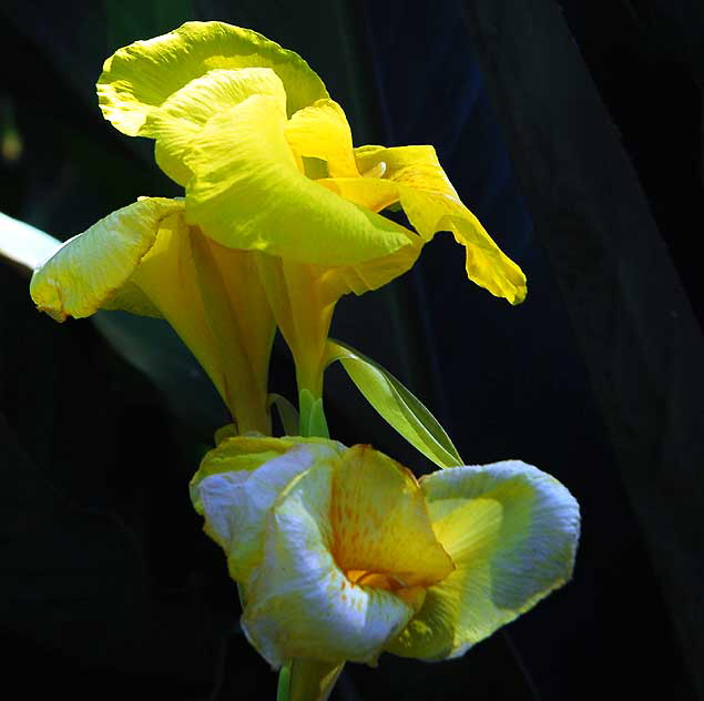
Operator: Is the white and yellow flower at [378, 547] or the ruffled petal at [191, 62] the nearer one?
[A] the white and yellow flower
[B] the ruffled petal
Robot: A
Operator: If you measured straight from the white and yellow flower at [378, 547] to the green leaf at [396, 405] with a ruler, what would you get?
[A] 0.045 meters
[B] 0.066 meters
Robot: B
